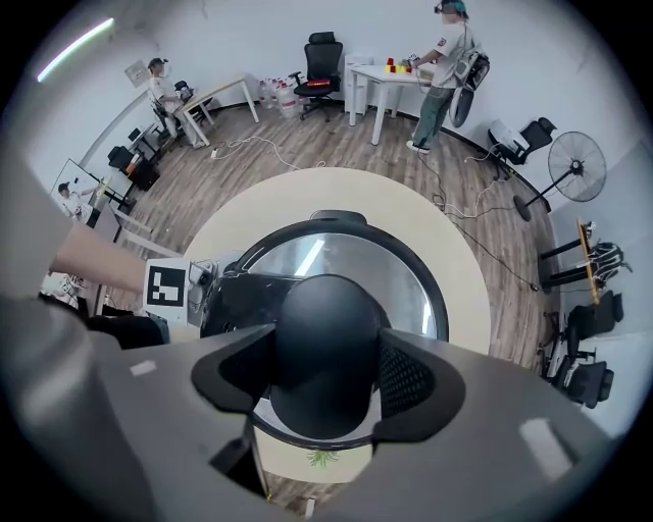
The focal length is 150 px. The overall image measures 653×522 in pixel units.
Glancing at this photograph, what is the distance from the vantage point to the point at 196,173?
1.67 m

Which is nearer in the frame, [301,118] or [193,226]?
[193,226]

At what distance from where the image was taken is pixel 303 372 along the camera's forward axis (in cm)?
10.0

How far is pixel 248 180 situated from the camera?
1.52m

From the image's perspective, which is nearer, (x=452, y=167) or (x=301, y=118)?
(x=452, y=167)

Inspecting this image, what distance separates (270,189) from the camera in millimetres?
481

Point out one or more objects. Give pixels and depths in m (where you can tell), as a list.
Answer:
- person (444, 72)
- fan (576, 168)
- round black knob (324, 342): 0.101 m

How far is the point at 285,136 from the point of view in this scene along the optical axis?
1.76m

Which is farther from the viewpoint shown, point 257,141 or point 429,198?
point 257,141

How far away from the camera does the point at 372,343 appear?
3.98 inches

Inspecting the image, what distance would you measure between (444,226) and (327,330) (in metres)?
0.51

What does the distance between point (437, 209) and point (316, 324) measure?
1.769 feet

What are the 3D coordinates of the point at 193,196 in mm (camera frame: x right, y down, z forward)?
(-1672, -752, 1532)

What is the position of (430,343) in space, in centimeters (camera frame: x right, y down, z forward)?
(8.4, 7.0, 9.9)

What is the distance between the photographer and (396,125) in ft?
5.66

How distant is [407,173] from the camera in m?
1.41

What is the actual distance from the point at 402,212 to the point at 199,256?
657mm

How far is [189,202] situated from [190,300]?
2.14 meters
